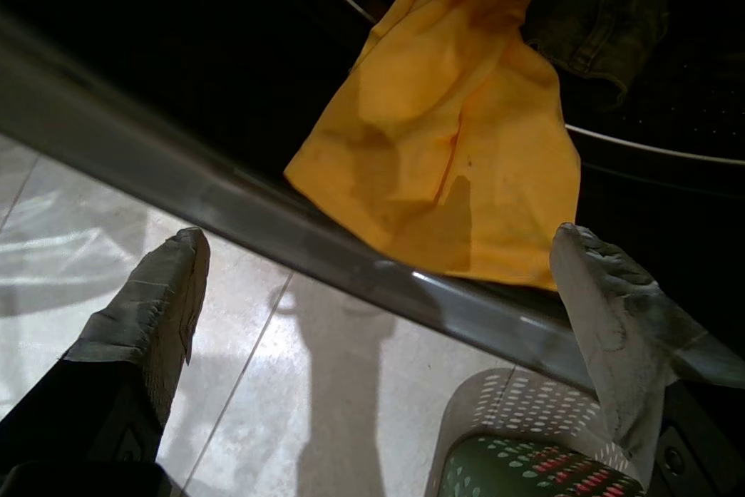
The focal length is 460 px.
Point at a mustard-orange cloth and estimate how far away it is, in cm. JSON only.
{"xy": [434, 162], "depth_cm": 19.9}
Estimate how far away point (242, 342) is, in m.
0.582
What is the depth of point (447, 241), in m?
0.211
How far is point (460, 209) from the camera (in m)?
0.207
